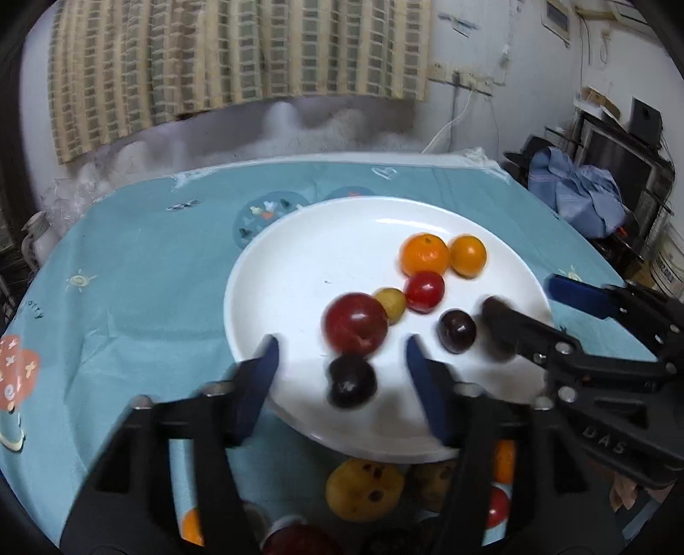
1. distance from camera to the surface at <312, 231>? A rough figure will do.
25 cm.
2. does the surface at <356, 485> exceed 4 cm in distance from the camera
Yes.
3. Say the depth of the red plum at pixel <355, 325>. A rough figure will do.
15 cm.
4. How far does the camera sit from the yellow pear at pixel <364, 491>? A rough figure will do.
8 cm.
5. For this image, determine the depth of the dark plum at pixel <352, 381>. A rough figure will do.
13 cm.
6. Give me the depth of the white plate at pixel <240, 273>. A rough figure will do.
19 cm.
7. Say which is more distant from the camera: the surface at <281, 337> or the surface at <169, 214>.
The surface at <169, 214>.
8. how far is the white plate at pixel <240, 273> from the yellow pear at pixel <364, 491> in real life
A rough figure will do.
16 cm.
